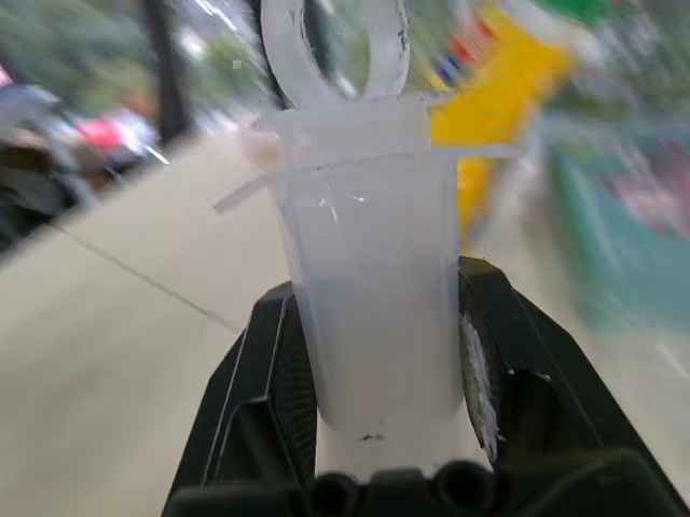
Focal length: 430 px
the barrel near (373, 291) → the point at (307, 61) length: 0.046 m
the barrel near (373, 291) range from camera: 0.078 m
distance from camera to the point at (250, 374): 0.065 m
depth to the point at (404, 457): 0.087 m
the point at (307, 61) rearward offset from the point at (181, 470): 0.025 m
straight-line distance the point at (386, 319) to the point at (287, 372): 0.021 m
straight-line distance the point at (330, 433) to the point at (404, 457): 0.016 m
